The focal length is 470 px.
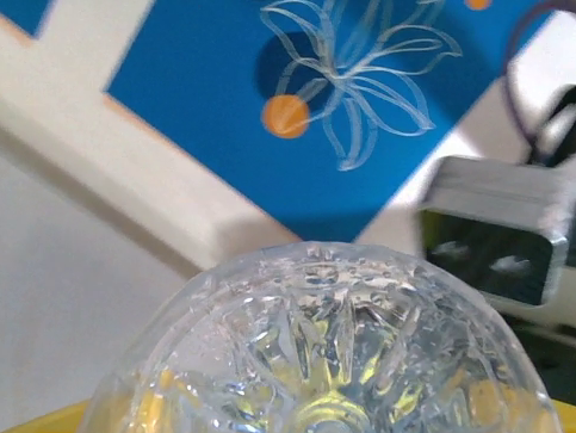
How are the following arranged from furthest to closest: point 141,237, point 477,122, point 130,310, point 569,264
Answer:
1. point 141,237
2. point 477,122
3. point 130,310
4. point 569,264

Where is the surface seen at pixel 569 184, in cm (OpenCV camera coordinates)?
(7.7, -0.9, 12.4)

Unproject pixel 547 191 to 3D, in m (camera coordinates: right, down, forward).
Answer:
(0.071, -0.007, 0.124)

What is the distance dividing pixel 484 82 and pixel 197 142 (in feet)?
1.30

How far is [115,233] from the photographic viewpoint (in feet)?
2.17

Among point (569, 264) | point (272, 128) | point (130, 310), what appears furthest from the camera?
point (272, 128)

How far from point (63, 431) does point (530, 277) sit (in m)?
0.12

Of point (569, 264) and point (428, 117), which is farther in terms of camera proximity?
point (428, 117)

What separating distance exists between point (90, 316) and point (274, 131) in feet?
1.09

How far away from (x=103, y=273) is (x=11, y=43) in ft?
1.18

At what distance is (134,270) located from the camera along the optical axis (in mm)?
626

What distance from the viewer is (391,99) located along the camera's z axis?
2.022 feet

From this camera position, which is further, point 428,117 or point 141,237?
point 141,237

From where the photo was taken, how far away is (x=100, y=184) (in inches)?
28.70

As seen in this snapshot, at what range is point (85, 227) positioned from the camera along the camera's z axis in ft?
2.08

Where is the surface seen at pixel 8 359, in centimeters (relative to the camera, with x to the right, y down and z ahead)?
(-25.3, 13.0, 43.1)

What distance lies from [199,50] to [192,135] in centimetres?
11.5

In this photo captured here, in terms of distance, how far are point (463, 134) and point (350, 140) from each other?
15.1cm

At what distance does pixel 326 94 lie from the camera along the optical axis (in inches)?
24.74

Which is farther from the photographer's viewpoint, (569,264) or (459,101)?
(459,101)

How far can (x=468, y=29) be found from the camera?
1.882 ft

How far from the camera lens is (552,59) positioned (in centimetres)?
56.5

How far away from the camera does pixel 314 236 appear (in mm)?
699
